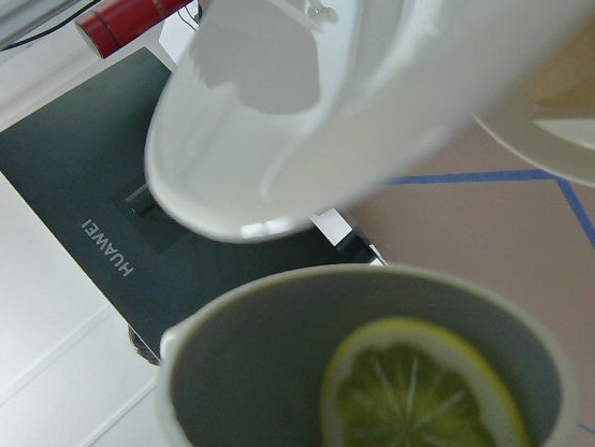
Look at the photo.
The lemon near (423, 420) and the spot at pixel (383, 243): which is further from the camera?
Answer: spot at pixel (383, 243)
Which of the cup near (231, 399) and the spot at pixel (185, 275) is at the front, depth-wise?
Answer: cup near (231, 399)
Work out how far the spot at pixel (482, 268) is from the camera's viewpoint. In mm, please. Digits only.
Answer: 536
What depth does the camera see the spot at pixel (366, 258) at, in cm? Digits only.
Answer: 91.2
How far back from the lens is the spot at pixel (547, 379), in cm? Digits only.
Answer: 12.9
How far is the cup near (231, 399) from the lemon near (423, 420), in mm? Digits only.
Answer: 54
